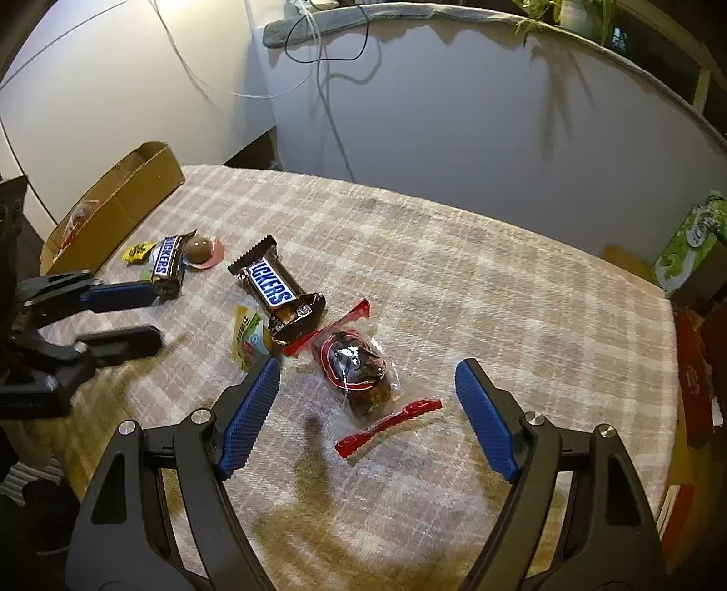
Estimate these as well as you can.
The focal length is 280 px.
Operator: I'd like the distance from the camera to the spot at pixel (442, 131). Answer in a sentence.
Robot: Its depth is about 529 mm.
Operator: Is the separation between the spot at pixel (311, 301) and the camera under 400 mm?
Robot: Yes
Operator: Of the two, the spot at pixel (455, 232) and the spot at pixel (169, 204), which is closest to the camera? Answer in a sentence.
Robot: It looks like the spot at pixel (455, 232) is nearer.
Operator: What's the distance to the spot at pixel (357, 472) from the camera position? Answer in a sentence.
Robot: That's 125 mm.
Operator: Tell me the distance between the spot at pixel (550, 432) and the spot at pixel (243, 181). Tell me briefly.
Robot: Roughly 345 mm in a straight line.
